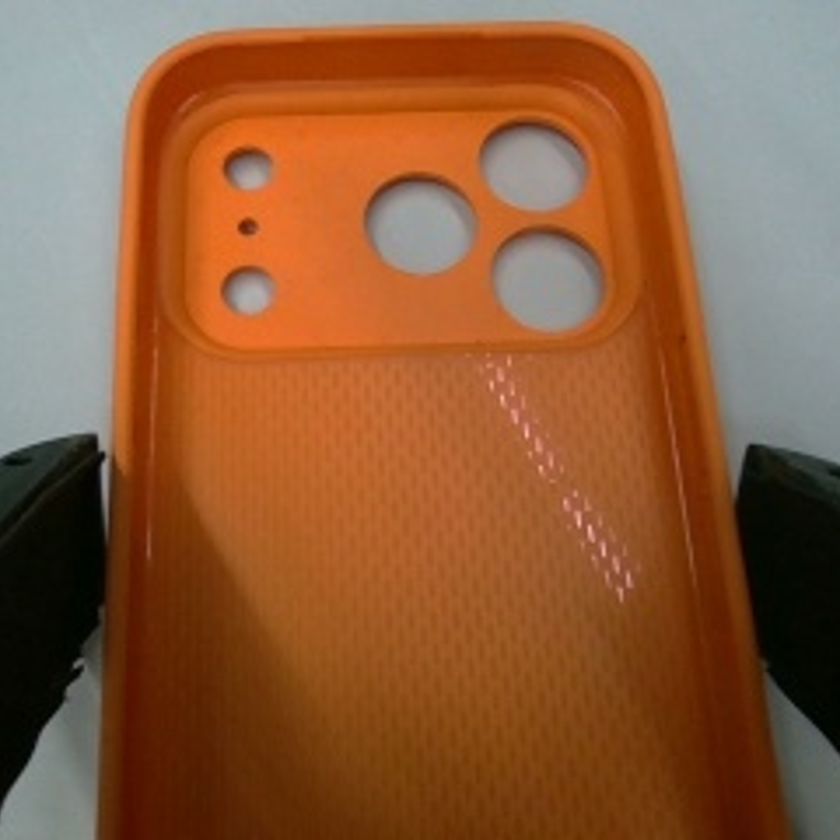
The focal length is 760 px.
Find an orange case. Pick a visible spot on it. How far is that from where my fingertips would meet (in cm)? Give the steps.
Where the fingertips would meet: at (399, 464), depth: about 11.2 cm
Orange case: at (411, 435), depth: about 9.3 cm
Ahead = object depth - fingertip depth = 9.3 - 11.2 = -1.9 cm
Right of the fingertips: about 0.0 cm
Down from the fingertips: about -0.5 cm
Distance = sqrt(ahead^2 + right^2 + down^2) = sqrt((-1.9)^2 + 0.0^2 + (-0.5)^2) = 2.0 cm
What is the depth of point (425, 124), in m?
0.104
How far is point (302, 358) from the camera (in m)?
0.095
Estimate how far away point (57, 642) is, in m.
0.075
